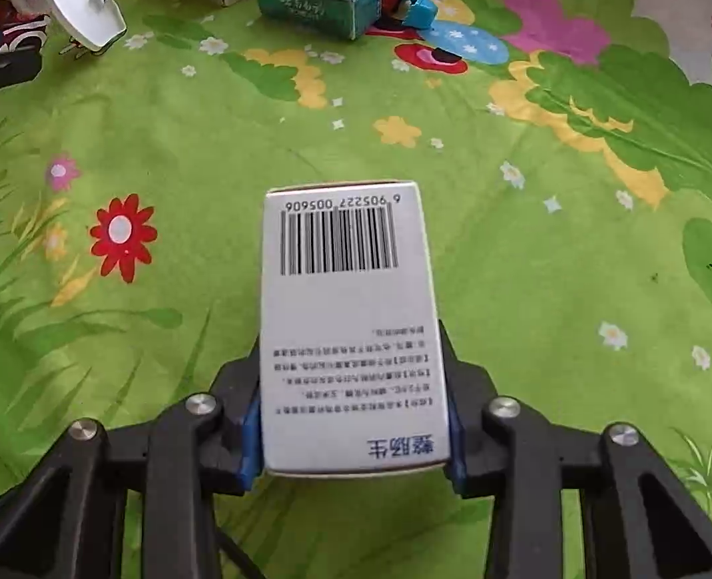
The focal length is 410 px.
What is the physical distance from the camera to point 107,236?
0.479 ft

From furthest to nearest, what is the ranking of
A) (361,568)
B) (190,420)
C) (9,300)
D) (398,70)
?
(398,70), (9,300), (361,568), (190,420)

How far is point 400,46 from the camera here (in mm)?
194

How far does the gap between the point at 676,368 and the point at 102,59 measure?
0.349 meters

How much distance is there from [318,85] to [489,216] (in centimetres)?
10.3

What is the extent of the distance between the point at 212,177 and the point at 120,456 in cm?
12.0

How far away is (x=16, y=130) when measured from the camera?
0.173 m

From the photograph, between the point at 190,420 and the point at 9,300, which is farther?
the point at 9,300

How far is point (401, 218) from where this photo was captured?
0.099 metres

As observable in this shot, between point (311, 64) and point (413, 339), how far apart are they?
0.536 ft

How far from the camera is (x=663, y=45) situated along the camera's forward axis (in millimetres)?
179

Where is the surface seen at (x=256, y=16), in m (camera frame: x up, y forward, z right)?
(0.166, 0.207, -0.063)

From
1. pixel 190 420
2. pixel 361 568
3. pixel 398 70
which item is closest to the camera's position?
pixel 190 420

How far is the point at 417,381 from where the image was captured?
0.083 meters

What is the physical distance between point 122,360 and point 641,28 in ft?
1.114

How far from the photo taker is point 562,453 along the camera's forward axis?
0.073 metres

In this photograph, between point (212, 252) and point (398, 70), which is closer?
point (212, 252)

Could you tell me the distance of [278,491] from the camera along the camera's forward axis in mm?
113

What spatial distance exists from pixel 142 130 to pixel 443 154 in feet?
0.469

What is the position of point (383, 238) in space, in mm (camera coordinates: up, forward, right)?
(12, 97, 7)

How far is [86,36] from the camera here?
179mm

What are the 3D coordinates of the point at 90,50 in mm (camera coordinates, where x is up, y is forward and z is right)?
(154, 202, -185)
